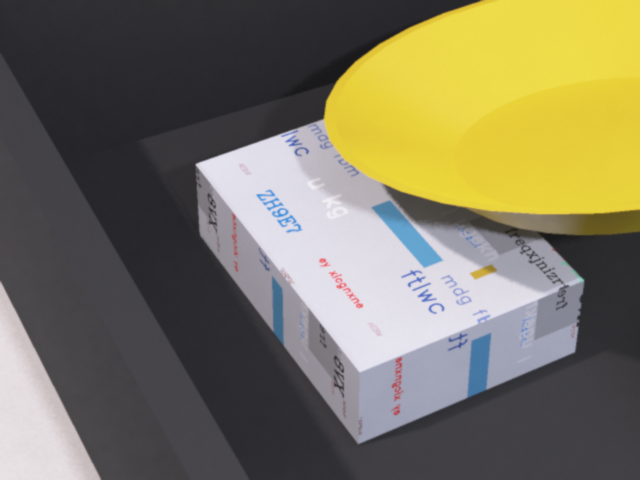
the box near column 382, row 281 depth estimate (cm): 49.6
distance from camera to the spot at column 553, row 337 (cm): 50.6
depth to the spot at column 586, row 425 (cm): 49.6
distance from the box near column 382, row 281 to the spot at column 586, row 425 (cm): 6.7
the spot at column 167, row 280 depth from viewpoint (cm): 53.8
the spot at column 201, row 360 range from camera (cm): 51.4
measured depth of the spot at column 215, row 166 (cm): 53.1
